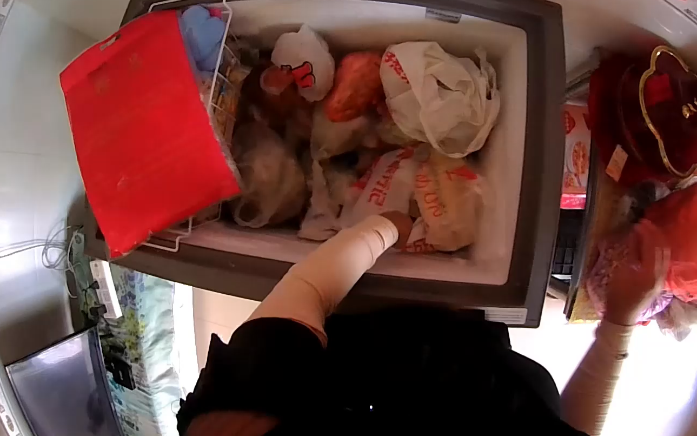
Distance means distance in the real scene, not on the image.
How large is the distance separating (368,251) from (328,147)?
400 millimetres

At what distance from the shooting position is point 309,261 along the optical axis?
1.274 ft

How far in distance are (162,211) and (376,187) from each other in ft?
1.461

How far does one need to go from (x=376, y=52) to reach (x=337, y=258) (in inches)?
17.29

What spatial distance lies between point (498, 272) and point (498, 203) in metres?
0.117

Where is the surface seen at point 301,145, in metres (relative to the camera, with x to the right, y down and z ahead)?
(-0.128, -0.193, 0.867)

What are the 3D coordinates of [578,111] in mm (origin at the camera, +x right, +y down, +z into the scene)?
(694, -326, 796)

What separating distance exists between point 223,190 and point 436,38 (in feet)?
1.537

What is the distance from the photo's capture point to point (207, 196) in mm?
501

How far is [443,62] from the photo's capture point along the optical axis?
49.6 cm

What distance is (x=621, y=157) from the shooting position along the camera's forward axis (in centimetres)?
51.5

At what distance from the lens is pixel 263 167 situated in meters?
0.707

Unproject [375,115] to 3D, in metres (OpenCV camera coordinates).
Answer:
(0.058, -0.229, 0.718)

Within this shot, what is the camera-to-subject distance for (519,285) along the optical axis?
44.0 cm

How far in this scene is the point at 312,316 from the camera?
310 mm

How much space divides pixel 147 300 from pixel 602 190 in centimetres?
131.2

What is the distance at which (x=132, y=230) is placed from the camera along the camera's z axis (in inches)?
18.97

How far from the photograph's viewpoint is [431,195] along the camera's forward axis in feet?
2.030
